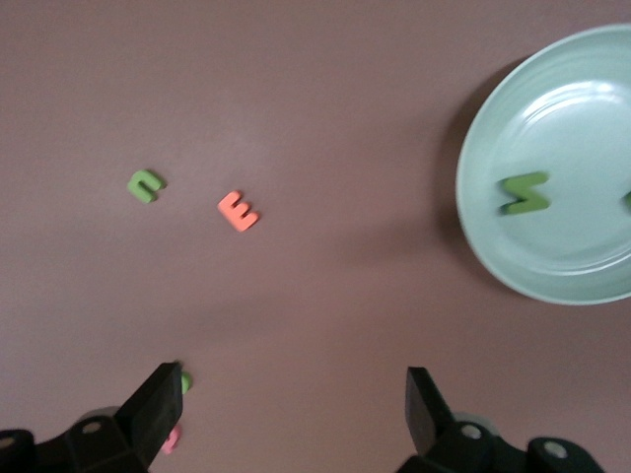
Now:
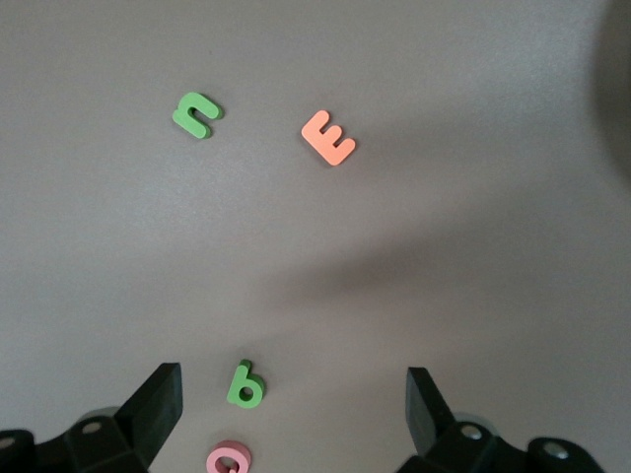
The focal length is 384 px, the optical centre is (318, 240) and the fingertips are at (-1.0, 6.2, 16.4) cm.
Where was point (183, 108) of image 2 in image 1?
[135, 181]
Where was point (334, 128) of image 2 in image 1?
[242, 205]
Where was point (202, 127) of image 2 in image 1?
[148, 195]
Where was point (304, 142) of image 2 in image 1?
[220, 212]
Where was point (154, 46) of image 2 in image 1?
[114, 133]
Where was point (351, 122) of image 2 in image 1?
[255, 201]
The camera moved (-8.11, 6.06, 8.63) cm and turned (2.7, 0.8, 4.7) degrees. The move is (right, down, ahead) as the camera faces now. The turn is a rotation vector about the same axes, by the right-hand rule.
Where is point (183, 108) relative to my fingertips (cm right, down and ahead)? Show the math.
In image 1: (135, 181)
Lens distortion: small
Without the rotation = (135, 181) rotated by (-2.7, -0.8, -4.7) degrees = (126, 214)
Shift in y = 214 - 108 = 106 px
Pixels from centre = 214 - 240 = -26 px
Depth = (focal length × move down - pixels from centre × move ahead) / shift = (384 × 6.06 - (-26) × 8.63) / 106 = (2327.04 - (-224.38)) / 106 = 2551.42 / 106 = 24.1 cm
Right of the camera = (x - centre x) × depth / focal length = (183 - 318) × 24.1 / 384 = -8.5 cm
Down from the camera = (y - centre y) × depth / focal length = (108 - 240) × 24.1 / 384 = -8.3 cm
From the fingertips = (right, down, depth) - fingertips = (-8.5, -8.3, 24.1) - (-1.0, 6.2, 16.4) = (-7.5, -14.5, 7.7) cm
Would the fingertips close on that exact spot? no
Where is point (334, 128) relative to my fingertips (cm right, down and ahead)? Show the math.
In image 1: (242, 205)
Lens distortion: small
Without the rotation = (242, 205) rotated by (-2.7, -0.8, -4.7) degrees = (235, 230)
Shift in y = 230 - 128 = 102 px
Pixels from centre = 230 - 240 = -10 px
Depth = (focal length × move down - pixels from centre × move ahead) / shift = (384 × 6.06 - (-10) × 8.63) / 102 = (2327.04 - (-86.3)) / 102 = 2413.34 / 102 = 23.7 cm
Right of the camera = (x - centre x) × depth / focal length = (334 - 318) × 23.7 / 384 = 1.0 cm
Down from the camera = (y - centre y) × depth / focal length = (128 - 240) × 23.7 / 384 = -6.9 cm
From the fingertips = (right, down, depth) - fingertips = (1.0, -6.9, 23.7) - (-1.0, 6.2, 16.4) = (2.0, -13.1, 7.3) cm
Would the fingertips close on that exact spot? no
